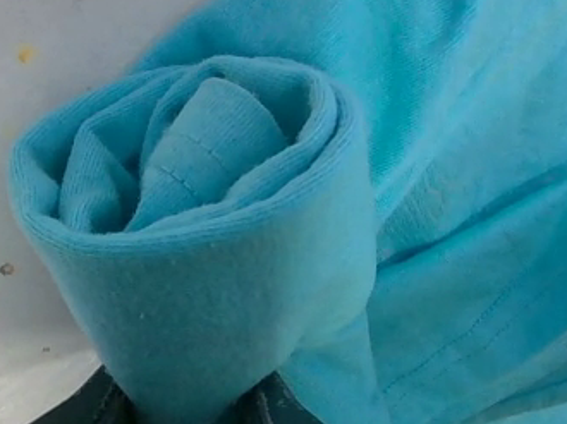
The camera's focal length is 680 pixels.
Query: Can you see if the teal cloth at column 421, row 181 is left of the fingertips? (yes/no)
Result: No.
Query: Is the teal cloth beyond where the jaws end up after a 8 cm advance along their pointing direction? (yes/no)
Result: No.
